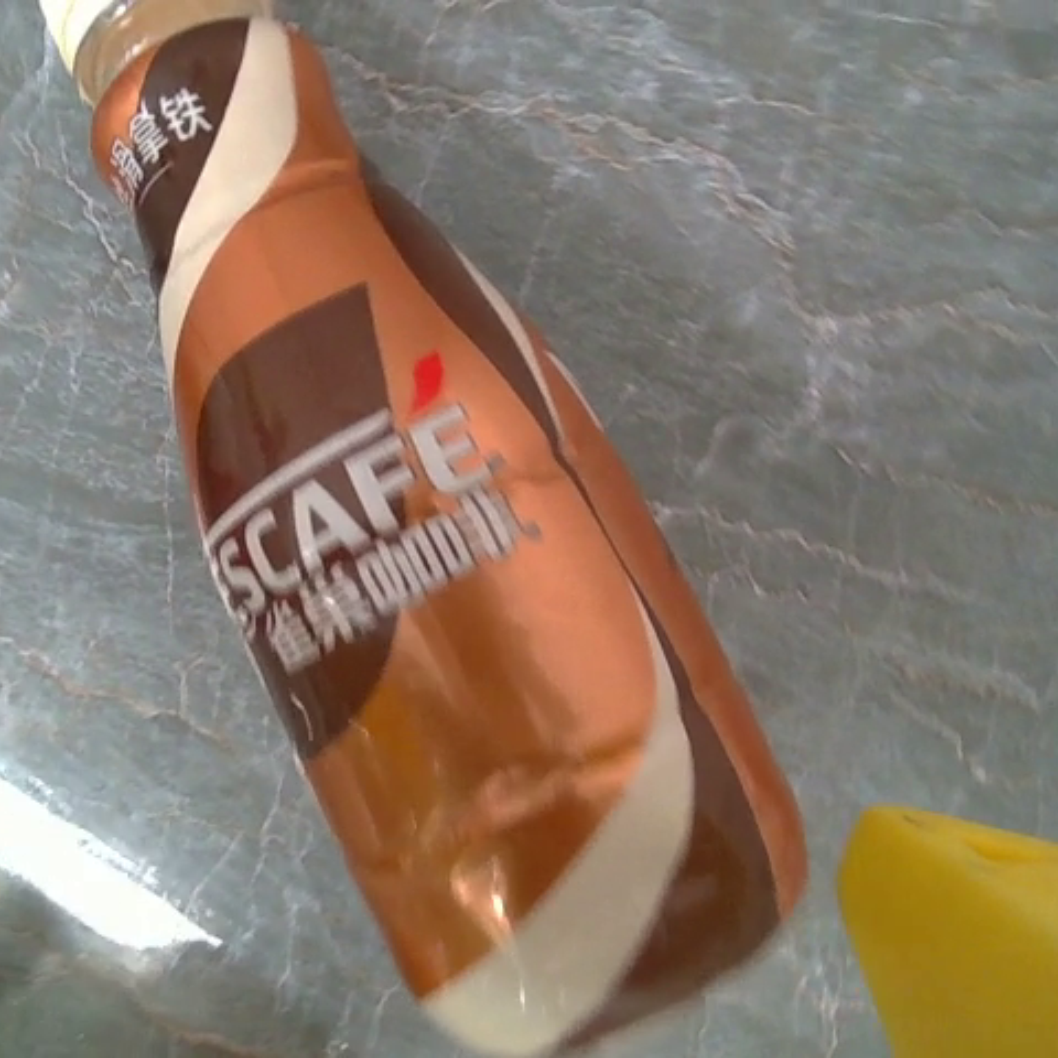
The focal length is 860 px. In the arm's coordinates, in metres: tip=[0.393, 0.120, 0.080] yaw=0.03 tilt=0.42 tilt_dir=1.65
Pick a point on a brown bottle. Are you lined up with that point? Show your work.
Brown bottle: at (556, 799)
Where the gripper would land: (414, 832)
Error right in the image ≈ 0.015 m
Error up in the image ≈ 0.005 m
Image right, in the arm's axes = (cos(yaw), sin(yaw)) = (cos(0.03), sin(0.03)) = (1.000, 0.030)
Image up, in the arm's axes = (-sin(yaw), cos(yaw)) = (-0.030, 1.000)
Move = error right × image right + error up × image up = 0.015 × (1.000, 0.030) + 0.005 × (-0.030, 1.000) = (0.015, 0.005) m
Target = tip + move = (0.393, 0.120) + (0.015, 0.005) = (0.408, 0.125) m
Length of the move = √(0.015² + 0.005²) = 0.016 m
Lined up (within 0.02 m)? 0.016 < 0.02, so yes
